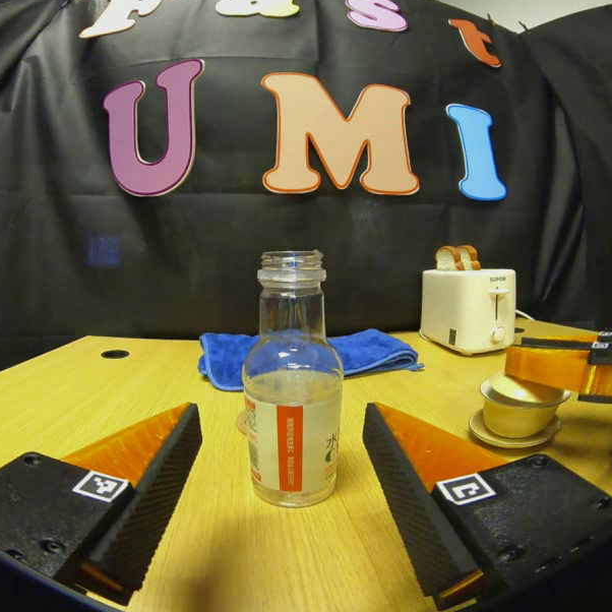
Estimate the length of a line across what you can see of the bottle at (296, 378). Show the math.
Real size ≈ 5.3 cm
Opposite edges: (243, 380), (342, 377)
Apparent size = √((342 - 243)² + (380 - 377)²) = 99 px
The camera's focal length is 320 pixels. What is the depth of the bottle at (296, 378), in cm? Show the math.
Depth = focal length × real size / apparent size = 320 × 5.3 / 99 = 17.1 cm
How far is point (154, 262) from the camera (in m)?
0.609
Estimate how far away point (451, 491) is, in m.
0.064
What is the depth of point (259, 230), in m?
0.610
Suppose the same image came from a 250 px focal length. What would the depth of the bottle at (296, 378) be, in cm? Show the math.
Depth = focal length × real size / apparent size = 250 × 5.3 / 99 = 13.4 cm
